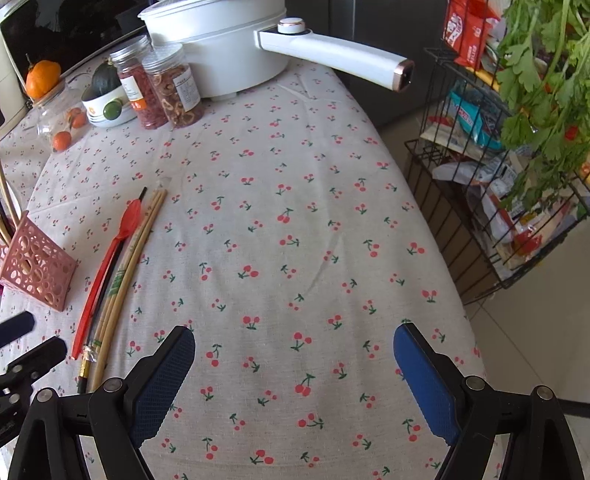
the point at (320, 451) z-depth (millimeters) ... 158
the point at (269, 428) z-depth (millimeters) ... 171
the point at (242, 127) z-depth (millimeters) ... 339
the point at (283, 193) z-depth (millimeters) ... 280
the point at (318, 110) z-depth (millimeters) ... 348
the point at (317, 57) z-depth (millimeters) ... 270
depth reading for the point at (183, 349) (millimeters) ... 82
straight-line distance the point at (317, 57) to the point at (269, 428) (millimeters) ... 376
